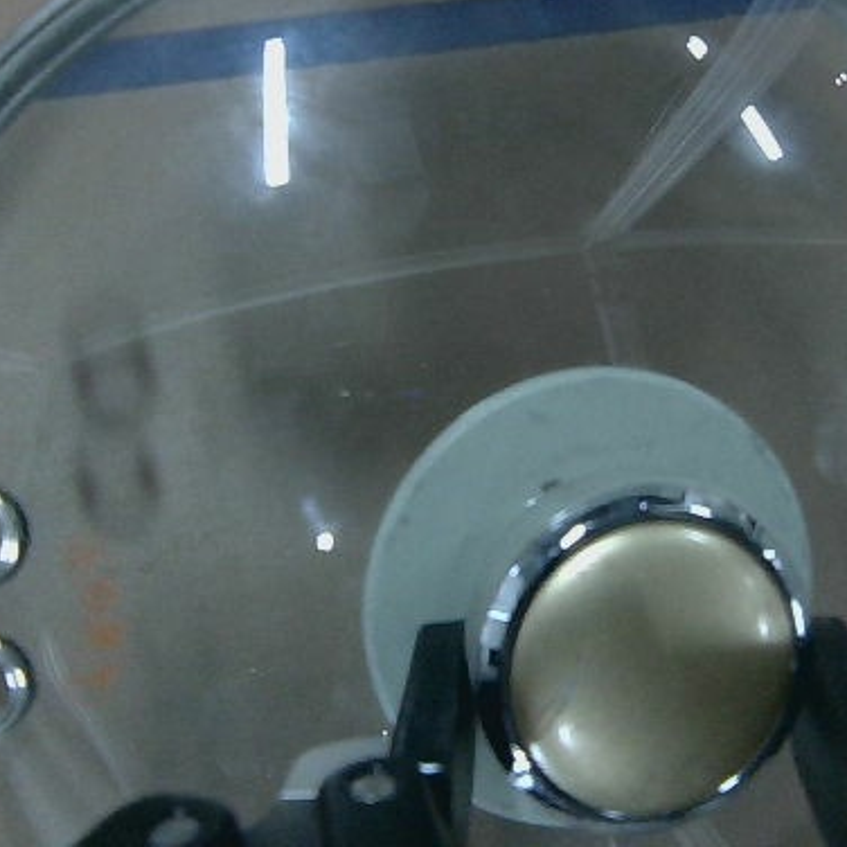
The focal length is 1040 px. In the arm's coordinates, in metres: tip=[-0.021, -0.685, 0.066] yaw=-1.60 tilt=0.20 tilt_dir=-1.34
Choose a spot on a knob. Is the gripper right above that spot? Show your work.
Knob: at (645, 656)
Where the gripper would land: (627, 684)
Gap right in the image ≈ -0.005 m
Gap up in the image ≈ 0.015 m
Image right, in the arm's axes = (cos(yaw), sin(yaw)) = (cos(-1.60), sin(-1.60)) = (-0.029, -1.000)
Image up, in the arm's axes = (-sin(yaw), cos(yaw)) = (1.000, -0.029)
Move = gap right × image right + gap up × image up = -0.005 × (-0.029, -1.000) + 0.015 × (1.000, -0.029) = (0.015, 0.005) m
Goal = tip + move = (-0.021, -0.685) + (0.015, 0.005) = (-0.006, -0.680) m
Distance to move = √(0.015² + 0.005²) = 0.016 m
Lined up (within 0.02 m)? 0.016 < 0.02, so yes
